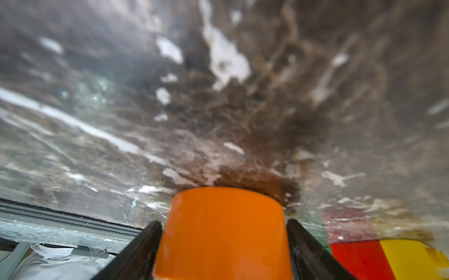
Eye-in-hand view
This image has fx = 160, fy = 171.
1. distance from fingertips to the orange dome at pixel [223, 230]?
roughly 3.9 cm
